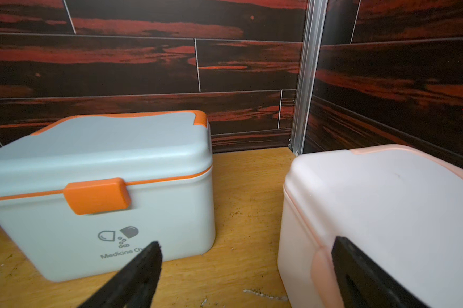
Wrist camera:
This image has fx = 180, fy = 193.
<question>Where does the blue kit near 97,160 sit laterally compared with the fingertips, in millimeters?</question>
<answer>Left 145 mm</answer>
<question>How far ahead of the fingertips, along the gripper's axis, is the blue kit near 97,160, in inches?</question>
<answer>Approximately 3 in</answer>
